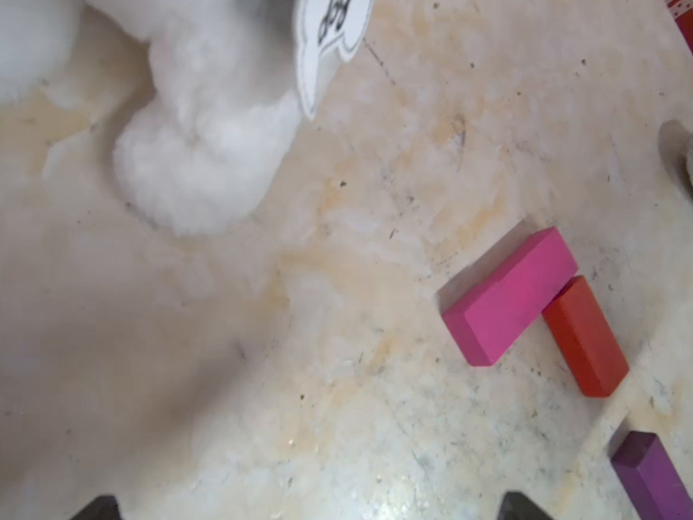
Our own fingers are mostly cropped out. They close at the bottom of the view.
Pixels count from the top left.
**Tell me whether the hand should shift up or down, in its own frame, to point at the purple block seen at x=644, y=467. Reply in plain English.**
Shift down.

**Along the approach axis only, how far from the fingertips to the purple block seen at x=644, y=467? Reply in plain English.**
Around 94mm forward.

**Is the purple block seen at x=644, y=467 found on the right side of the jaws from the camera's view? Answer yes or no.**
yes

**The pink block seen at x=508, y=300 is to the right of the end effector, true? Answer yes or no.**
yes

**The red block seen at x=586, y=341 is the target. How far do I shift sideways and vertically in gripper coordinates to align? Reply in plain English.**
Shift 157mm to the right and 34mm down.

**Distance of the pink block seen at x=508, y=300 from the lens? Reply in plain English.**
Its depth is about 199mm.

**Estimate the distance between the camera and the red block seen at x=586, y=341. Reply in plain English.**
Looks like 219mm.

